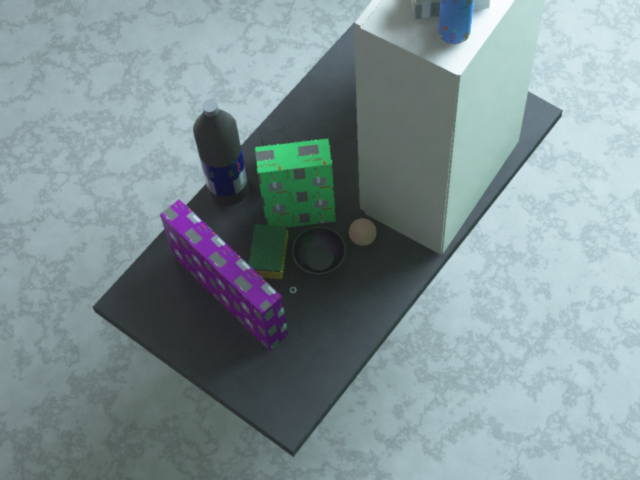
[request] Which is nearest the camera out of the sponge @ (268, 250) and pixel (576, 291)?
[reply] the sponge @ (268, 250)
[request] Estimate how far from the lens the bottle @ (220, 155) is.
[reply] about 2.34 m
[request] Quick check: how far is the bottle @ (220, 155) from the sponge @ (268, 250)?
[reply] about 0.22 m
